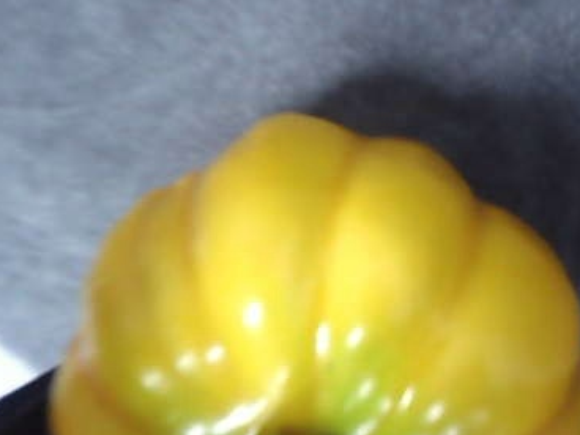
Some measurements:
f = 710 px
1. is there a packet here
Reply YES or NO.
NO
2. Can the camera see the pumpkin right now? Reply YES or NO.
YES
